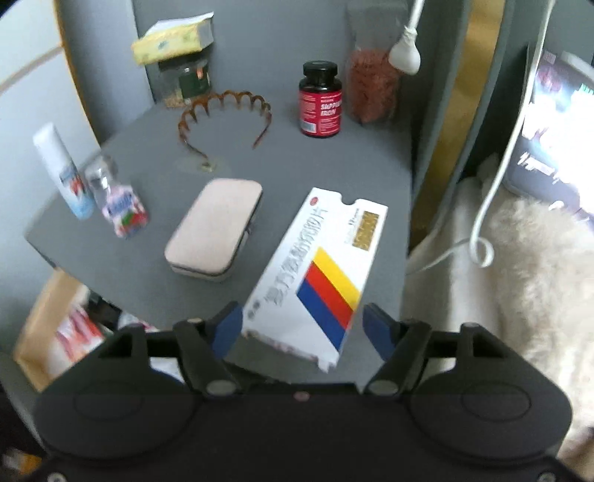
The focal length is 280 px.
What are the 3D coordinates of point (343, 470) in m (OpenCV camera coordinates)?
(0.007, 0.036, 0.035)

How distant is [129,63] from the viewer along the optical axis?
42.9cm

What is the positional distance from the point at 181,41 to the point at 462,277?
1.670 ft

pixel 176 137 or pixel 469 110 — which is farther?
pixel 176 137

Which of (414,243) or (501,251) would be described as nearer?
(501,251)

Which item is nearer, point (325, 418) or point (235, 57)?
point (325, 418)

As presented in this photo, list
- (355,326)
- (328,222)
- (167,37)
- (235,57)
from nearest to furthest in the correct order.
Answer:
(355,326), (328,222), (167,37), (235,57)

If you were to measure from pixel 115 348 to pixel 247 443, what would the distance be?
5.5cm

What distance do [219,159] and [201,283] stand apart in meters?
0.17

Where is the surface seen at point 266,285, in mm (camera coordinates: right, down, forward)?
(-27, 25, 206)

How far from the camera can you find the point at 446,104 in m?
0.21

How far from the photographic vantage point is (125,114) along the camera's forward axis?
53.1 cm

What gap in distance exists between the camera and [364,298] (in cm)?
20.3

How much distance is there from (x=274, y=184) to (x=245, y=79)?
31.8 centimetres

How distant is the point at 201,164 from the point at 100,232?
0.479 ft

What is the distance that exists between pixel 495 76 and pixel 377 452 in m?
0.28

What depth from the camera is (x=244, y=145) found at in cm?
33.4

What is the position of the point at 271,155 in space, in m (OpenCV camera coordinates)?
(-0.037, -0.117, 0.317)

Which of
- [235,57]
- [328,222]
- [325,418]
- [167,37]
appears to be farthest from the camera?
[235,57]

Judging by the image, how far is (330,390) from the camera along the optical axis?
59 millimetres

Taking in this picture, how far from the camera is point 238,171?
0.980 feet

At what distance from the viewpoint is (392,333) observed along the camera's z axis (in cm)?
9.8

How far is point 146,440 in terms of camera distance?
0.04 meters
